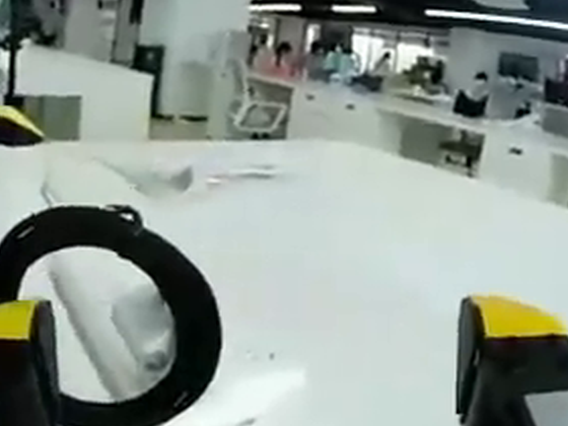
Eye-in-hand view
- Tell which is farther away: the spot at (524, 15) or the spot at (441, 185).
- the spot at (524, 15)
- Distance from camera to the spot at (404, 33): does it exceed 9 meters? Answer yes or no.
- no
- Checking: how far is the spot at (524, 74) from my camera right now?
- 4.3 meters
